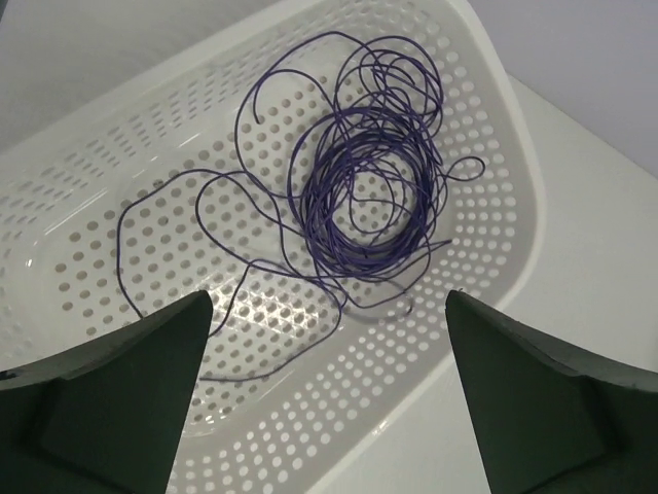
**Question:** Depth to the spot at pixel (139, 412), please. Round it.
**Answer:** roughly 10 cm

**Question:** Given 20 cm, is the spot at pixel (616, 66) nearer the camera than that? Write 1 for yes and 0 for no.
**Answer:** 0

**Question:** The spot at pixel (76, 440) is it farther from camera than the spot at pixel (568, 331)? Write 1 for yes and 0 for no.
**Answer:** 0

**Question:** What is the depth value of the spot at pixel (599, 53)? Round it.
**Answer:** roughly 33 cm

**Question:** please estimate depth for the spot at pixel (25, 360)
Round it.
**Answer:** roughly 22 cm

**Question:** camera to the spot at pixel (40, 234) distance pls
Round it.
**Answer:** roughly 24 cm

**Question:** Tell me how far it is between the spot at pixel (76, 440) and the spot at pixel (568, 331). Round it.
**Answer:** roughly 51 cm

